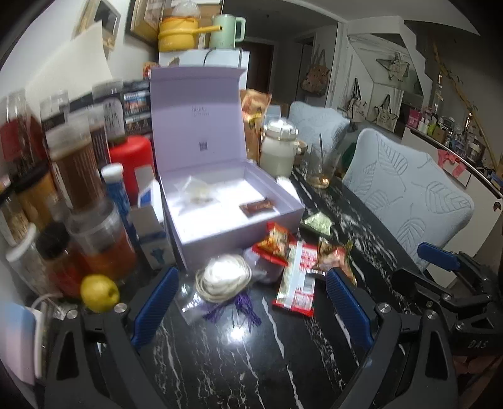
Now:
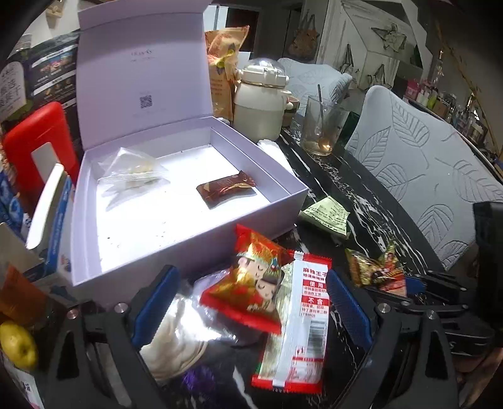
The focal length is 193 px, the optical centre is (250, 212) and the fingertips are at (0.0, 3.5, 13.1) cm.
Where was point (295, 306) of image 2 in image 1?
[296, 267]
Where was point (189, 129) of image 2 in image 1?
[231, 167]
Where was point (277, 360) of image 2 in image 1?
[286, 292]
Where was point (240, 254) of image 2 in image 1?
[269, 230]
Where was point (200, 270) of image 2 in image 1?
[245, 245]
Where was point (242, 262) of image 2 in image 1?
[271, 233]
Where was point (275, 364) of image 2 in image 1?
[285, 294]
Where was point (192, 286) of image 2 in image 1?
[243, 250]
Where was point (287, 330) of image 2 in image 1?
[292, 278]
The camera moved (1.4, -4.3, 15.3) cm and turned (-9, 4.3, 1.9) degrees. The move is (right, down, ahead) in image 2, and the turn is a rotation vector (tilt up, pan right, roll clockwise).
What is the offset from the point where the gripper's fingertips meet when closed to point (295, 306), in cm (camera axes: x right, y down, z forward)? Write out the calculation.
Match in image 1: (296, 267)
Lens distortion: too large to triangulate
Estimated depth ≈ 14.7 cm
Right of the camera ≈ 3.8 cm
Down from the camera ≈ 8.0 cm
From the fingertips = (right, down, depth) - fingertips = (3.8, 8.0, 14.7) - (0.0, 3.5, 13.1) = (3.8, 4.5, 1.6) cm
Between the fingers? no
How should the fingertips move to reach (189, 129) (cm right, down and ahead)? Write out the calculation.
Match in image 1: (231, 167)
Lens distortion: too large to triangulate
Estimated depth ≈ 28.7 cm
Right of the camera ≈ -10.1 cm
Down from the camera ≈ -13.7 cm
From the fingertips = (right, down, depth) - fingertips = (-10.1, -13.7, 28.7) - (0.0, 3.5, 13.1) = (-10.1, -17.2, 15.6) cm
Between the fingers? no
